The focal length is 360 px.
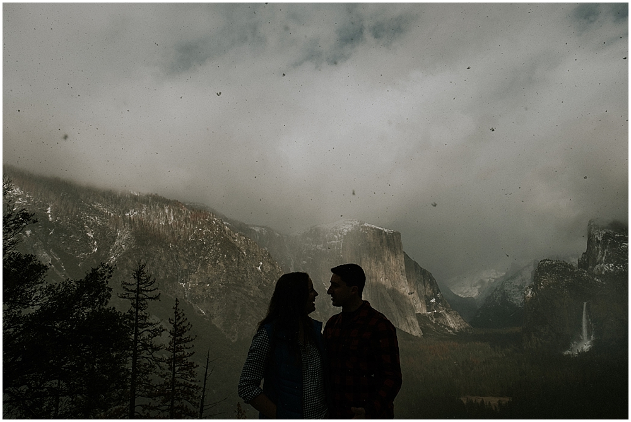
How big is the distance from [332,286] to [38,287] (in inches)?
428

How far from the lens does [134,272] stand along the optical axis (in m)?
17.9

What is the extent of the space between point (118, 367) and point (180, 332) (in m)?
5.76

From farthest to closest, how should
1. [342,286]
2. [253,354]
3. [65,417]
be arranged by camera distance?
[65,417], [342,286], [253,354]

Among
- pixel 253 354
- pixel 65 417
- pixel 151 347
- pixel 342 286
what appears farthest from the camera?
pixel 151 347

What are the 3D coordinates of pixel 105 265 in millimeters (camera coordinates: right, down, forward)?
(-7488, 1931, 12945)

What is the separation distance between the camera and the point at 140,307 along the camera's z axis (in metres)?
15.9

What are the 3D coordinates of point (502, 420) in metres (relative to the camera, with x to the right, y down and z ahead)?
(3.41, 3.82, 6.64)

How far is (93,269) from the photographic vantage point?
1166 cm

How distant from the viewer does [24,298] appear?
33.4ft

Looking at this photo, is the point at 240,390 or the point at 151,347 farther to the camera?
the point at 151,347

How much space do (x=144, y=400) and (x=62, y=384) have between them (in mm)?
77950

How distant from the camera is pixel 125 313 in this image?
13.2 meters

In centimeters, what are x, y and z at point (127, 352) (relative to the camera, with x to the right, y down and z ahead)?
(-757, 570, 1467)

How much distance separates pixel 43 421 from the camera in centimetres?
650

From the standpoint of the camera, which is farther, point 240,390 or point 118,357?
point 118,357

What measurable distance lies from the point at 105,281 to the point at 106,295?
0.47 metres

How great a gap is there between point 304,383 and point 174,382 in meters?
16.8

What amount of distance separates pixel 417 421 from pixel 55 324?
10.2 meters

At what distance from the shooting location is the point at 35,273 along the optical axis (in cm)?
1066

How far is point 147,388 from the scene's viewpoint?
1736 cm

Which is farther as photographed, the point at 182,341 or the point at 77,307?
the point at 182,341

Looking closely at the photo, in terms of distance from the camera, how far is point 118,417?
1627 cm
